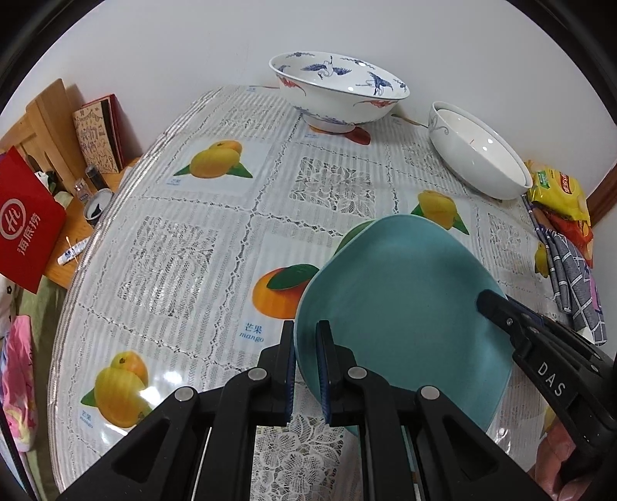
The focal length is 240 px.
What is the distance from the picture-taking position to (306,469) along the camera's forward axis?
11.8cm

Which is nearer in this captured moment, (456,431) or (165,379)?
(456,431)

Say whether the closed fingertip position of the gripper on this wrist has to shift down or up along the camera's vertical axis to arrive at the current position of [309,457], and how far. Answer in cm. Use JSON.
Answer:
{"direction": "down", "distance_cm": 9.2}

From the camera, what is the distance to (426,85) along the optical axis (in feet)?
0.882

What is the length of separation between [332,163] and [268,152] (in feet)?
0.233

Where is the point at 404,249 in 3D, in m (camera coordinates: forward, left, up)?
(0.153, -0.068, 0.013)

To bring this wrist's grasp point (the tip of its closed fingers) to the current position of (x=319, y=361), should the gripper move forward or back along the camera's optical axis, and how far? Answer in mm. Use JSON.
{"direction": "back", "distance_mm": 33}

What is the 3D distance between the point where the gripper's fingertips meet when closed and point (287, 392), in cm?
5.7

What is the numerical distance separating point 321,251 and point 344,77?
11.75 inches

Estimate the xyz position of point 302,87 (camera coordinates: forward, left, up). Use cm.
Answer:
(19.0, 0.2, 18.4)

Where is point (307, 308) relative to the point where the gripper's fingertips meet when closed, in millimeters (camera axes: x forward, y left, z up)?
(-6, -2, 13)

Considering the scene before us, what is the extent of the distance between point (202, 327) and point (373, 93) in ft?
1.202

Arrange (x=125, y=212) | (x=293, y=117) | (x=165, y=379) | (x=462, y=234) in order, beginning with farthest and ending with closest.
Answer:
(x=293, y=117) > (x=462, y=234) > (x=125, y=212) > (x=165, y=379)

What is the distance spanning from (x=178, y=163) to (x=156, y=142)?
0.251 feet

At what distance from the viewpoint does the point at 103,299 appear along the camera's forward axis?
0.148 m

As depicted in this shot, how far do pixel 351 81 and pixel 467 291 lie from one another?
1.102 ft

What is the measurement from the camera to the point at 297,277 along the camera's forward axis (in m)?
0.178

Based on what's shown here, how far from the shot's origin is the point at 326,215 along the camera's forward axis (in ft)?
0.670

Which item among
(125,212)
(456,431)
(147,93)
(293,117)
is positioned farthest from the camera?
(147,93)

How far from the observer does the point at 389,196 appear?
0.728 feet

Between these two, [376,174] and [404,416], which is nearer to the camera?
[404,416]

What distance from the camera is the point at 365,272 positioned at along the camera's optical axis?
0.145m

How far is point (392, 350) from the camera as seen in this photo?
135 mm

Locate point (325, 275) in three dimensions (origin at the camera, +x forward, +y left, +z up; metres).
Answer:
(0.130, -0.011, -0.004)

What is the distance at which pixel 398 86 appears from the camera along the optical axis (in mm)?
232

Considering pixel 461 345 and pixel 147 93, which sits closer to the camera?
pixel 461 345

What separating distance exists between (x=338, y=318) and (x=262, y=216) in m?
0.110
